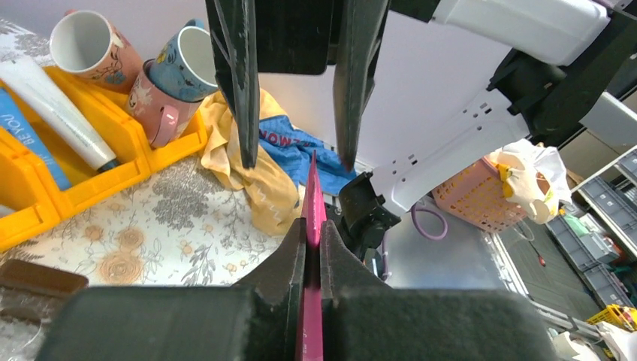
Tell me whether point (210, 220) is closer to the camera than point (181, 53).
A. No B. Yes
Answer: A. No
Tell me whether point (79, 122) is closer to the camera than point (411, 214).
A. Yes B. No
Answer: A. Yes
Tell me whether point (151, 81) is closer to the camera than point (321, 158).
A. Yes B. No
Answer: A. Yes
Estimate the distance between the camera and point (117, 209).
A. 63.9 cm B. 26.4 cm C. 41.0 cm
Answer: C. 41.0 cm
